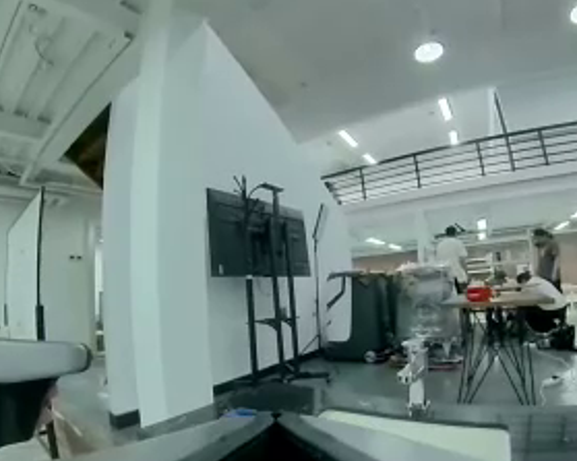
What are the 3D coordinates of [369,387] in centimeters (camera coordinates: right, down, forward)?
(59.7, 113.4, 206.3)

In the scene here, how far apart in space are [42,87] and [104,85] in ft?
2.46

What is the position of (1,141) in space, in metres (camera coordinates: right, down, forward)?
(-2.961, -1.001, 2.500)

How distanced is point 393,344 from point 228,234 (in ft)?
6.64

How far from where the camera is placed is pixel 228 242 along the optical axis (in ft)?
7.05

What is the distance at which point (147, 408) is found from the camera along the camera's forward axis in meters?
0.88

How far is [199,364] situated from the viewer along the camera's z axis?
3.513 feet

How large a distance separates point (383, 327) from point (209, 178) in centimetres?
223.1

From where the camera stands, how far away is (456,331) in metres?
2.58

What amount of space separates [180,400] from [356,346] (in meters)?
2.46

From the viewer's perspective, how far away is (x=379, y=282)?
3116 millimetres

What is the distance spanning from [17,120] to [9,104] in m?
0.17

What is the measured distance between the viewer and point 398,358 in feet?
8.99

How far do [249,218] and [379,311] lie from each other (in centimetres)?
170.5

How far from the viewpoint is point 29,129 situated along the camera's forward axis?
2253 mm

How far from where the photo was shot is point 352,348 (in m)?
3.07

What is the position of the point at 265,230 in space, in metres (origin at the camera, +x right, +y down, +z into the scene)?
(-0.175, -0.001, 2.395)

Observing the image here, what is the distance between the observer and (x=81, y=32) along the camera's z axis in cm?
164.5
